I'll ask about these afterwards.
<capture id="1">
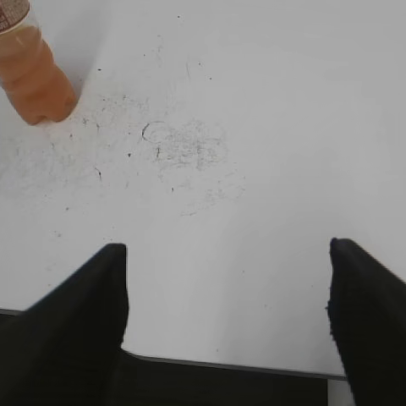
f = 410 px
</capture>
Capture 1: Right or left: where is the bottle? left
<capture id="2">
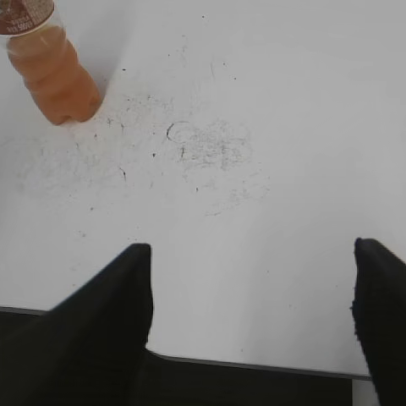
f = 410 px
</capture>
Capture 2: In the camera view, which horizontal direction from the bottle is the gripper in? right
